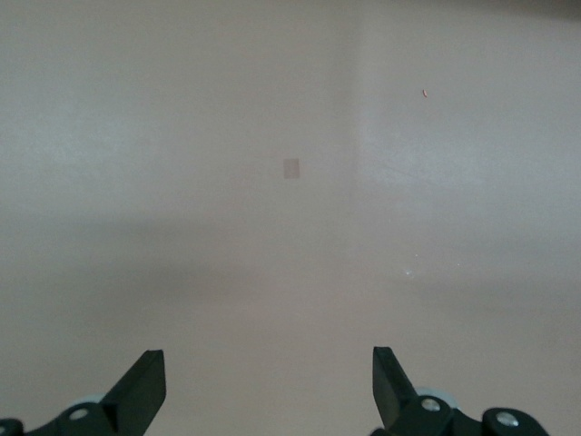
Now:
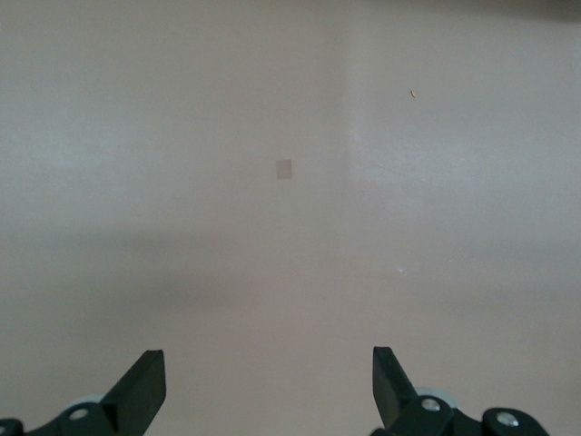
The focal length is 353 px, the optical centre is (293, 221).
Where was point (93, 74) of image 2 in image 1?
[97, 67]
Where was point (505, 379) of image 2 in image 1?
[509, 383]
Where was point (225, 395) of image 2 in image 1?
[228, 395]
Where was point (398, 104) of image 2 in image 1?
[409, 104]
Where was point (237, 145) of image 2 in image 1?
[244, 143]
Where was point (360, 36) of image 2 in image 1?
[372, 33]
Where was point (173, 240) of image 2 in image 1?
[178, 238]
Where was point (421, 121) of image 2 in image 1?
[432, 121]
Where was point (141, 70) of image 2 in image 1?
[146, 64]
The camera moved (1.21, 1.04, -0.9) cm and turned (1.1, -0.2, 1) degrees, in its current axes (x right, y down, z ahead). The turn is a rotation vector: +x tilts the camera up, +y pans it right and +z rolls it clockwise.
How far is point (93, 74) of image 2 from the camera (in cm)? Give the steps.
Match in image 1: (97, 67)
Lens distortion: small
With the camera's turn undone = (97, 67) rotated by (-1.1, 0.2, -1) degrees = (98, 79)
Disparity in x = 98 - 93 = 5 px, too small to triangulate
Depth by eye ≈ 52.2 cm
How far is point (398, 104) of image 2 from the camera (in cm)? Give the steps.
Match in image 1: (409, 104)
Lens distortion: small
With the camera's turn undone = (409, 104) rotated by (-1.1, 0.2, -1) degrees = (408, 109)
Disparity in x = 408 - 398 = 10 px
Pixels from centre = 408 - 293 = 115 px
Depth = (focal length · move right - pixels from centre · move ahead) / disparity = (353 · 1.21 - 115 · (-0.9)) / 10 = (427.13 - (-103.5)) / 10 = 530.63 / 10 = 53.1 cm
